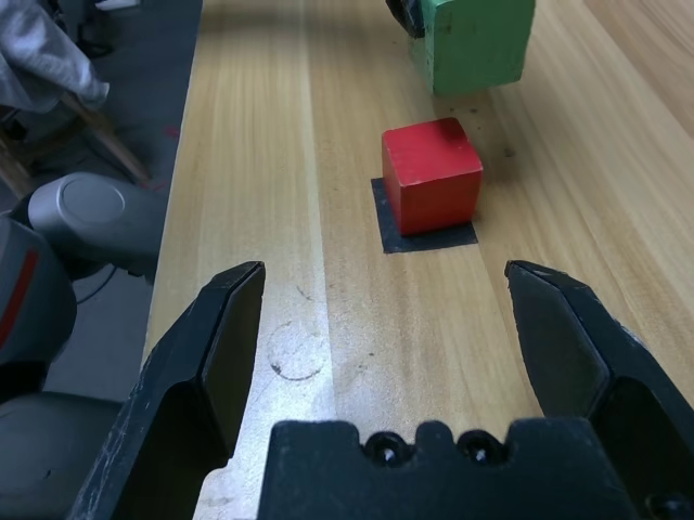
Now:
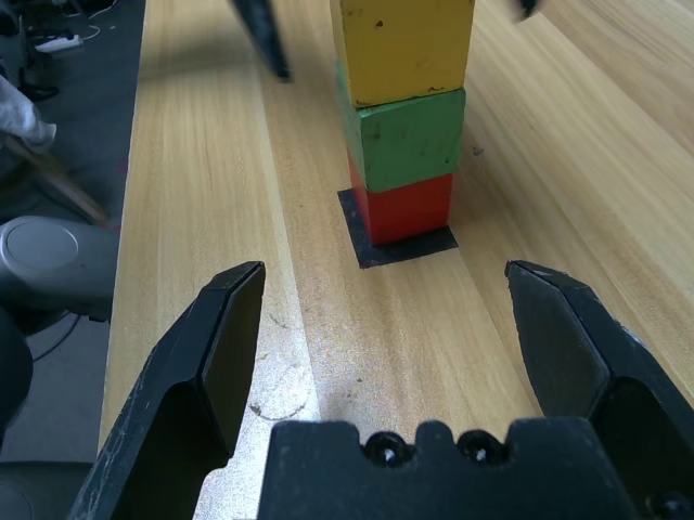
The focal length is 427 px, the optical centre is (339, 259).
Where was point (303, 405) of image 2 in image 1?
[318, 370]
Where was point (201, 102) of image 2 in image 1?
[251, 80]
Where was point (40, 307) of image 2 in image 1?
[87, 256]
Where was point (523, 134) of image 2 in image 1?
[557, 140]
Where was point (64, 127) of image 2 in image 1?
[117, 86]
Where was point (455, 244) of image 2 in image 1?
[476, 240]
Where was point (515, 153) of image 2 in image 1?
[547, 158]
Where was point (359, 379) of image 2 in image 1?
[371, 353]
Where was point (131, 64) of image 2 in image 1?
[184, 28]
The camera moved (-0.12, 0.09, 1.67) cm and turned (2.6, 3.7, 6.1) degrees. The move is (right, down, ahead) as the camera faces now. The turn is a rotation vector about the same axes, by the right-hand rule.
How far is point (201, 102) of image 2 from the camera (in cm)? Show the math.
In image 1: (251, 80)
Lens distortion: small
Corrected for the turn = (251, 80) rotated by (-2.6, -3.7, -6.1) degrees = (206, 111)
Parallax in y = 111 - 102 = 9 px, too small to triangulate
Estimated depth ≈ 30.4 cm
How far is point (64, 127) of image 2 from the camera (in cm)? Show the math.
In image 1: (117, 86)
Lens distortion: small
Corrected for the turn = (117, 86) rotated by (-2.6, -3.7, -6.1) degrees = (68, 128)
Parallax in x = 68 - 64 = 4 px, too small to triangulate
Estimated depth ≈ 157.5 cm
